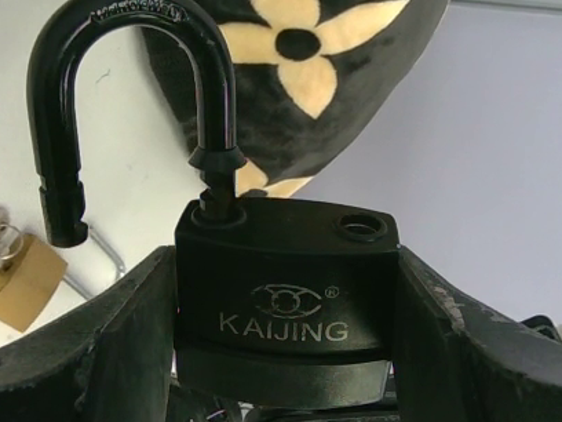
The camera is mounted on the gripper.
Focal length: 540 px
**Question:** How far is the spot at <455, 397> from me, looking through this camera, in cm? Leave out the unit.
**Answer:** 8.4

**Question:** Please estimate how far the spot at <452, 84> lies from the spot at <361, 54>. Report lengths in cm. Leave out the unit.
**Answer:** 38.8

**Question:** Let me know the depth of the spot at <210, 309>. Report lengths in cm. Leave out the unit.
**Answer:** 13.0

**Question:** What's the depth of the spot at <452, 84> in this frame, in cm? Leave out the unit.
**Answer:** 76.3

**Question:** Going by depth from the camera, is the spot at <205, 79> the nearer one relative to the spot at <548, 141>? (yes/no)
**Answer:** Yes

